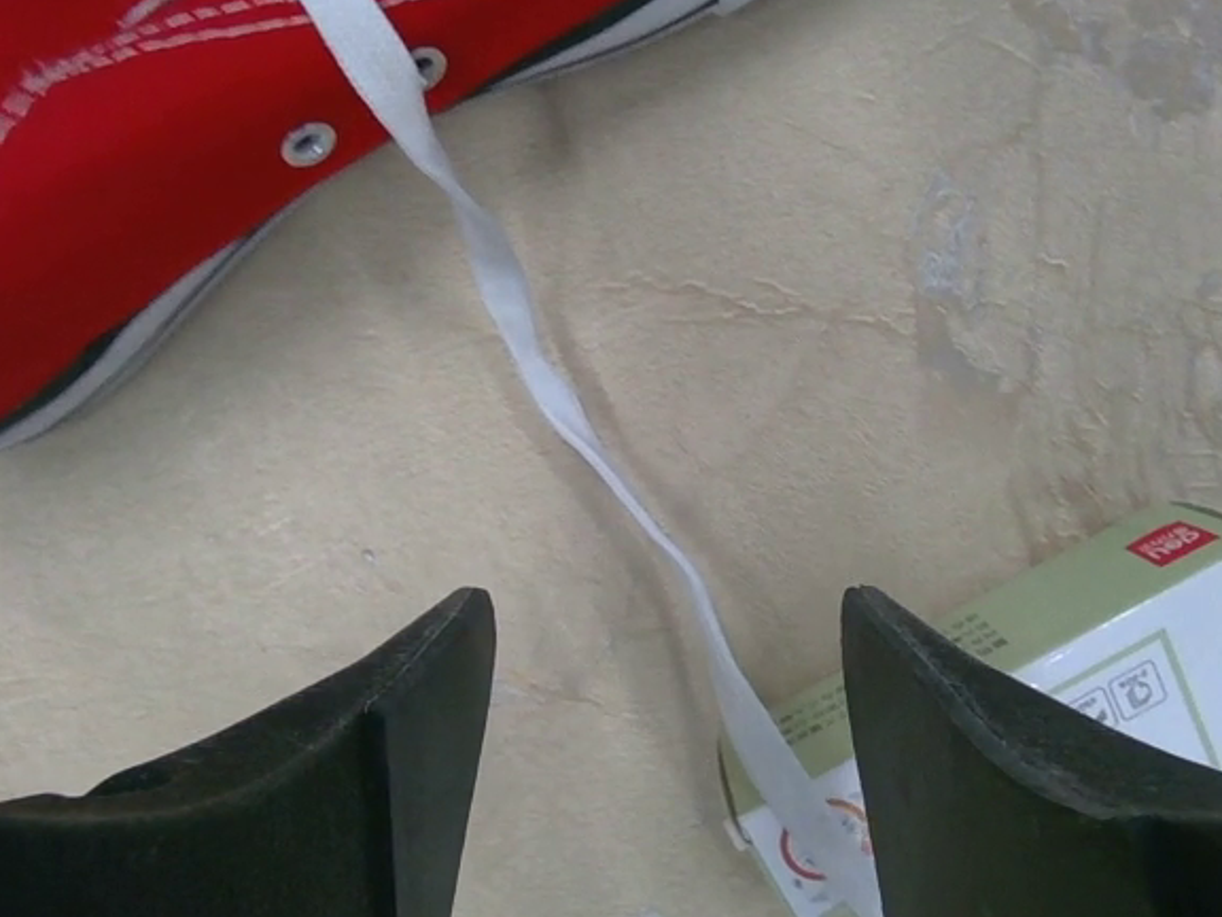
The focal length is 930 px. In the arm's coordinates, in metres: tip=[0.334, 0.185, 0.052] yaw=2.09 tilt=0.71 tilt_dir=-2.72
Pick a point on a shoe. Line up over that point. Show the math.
Shoe: at (47, 145)
Spot straight below the gripper: (649, 544)
Error right in the image: about -0.080 m
Error up in the image: about 0.067 m
Image right, in the arm's axes = (cos(yaw), sin(yaw)) = (cos(2.09), sin(2.09)) = (-0.496, 0.868)
Image up, in the arm's axes = (-sin(yaw), cos(yaw)) = (-0.868, -0.496)
Move = error right * image right + error up * image up = -0.080 * (-0.496, 0.868) + 0.067 * (-0.868, -0.496) = (-0.018, -0.103) m
New position = tip + move = (0.334, 0.185) + (-0.018, -0.103) = (0.316, 0.082) m
Distance to move = sqrt((-0.018)^2 + (-0.103)^2) = 0.105 m
Lined up already (within 0.02 m)? 0.105 >= 0.02, so no
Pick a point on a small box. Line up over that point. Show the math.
Small box: at (1148, 627)
Spot straight below the gripper: (649, 544)
Error right in the image: about 0.088 m
Error up in the image: about -0.009 m
Image right, in the arm's axes = (cos(yaw), sin(yaw)) = (cos(2.09), sin(2.09)) = (-0.496, 0.868)
Image up, in the arm's axes = (-sin(yaw), cos(yaw)) = (-0.868, -0.496)
Move = error right * image right + error up * image up = 0.088 * (-0.496, 0.868) + (-0.009) * (-0.868, -0.496) = (-0.036, 0.081) m
New position = tip + move = (0.334, 0.185) + (-0.036, 0.081) = (0.298, 0.266) m
Distance to move = sqrt((-0.036)^2 + 0.081^2) = 0.089 m
Lined up already (within 0.02 m)? 0.089 >= 0.02, so no
